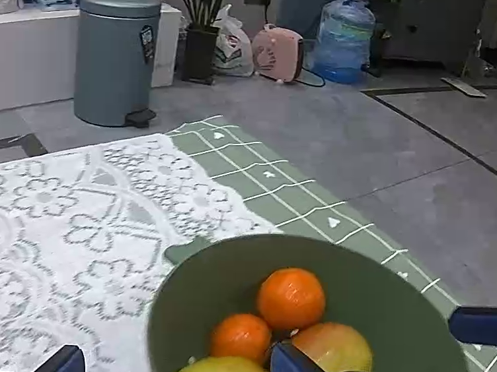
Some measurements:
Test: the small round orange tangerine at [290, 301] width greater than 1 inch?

yes

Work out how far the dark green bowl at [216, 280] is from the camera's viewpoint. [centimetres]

32.1 centimetres or so.

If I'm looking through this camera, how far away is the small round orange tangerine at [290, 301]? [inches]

Close to 12.3 inches.

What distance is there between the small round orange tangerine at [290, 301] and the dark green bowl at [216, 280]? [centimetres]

Looks like 5.0 centimetres.

